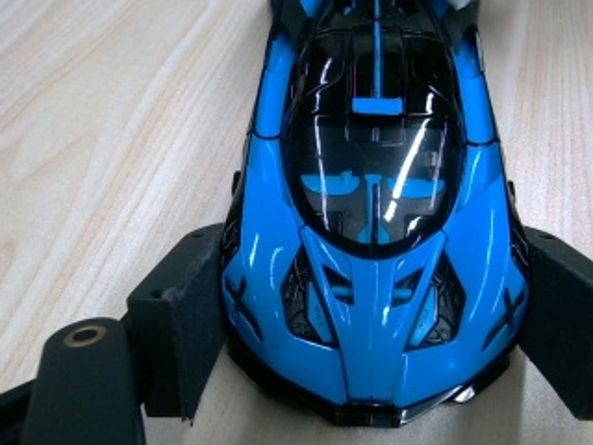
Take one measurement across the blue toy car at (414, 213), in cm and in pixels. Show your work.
True span ~ 5.8 cm
Edges: (230, 213), (516, 213)
Span in the image = 516 - 230 = 286 px
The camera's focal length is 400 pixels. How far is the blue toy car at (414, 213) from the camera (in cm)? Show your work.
Distance = focal length * true span / span in the image = 400 * 5.8 / 286 = 8.1 cm
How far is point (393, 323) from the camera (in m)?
0.07
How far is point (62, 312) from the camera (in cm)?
10.4
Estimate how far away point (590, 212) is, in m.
0.12
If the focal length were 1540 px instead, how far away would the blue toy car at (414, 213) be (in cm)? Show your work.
Distance = focal length * true span / span in the image = 1540 * 5.8 / 286 = 31.2 cm
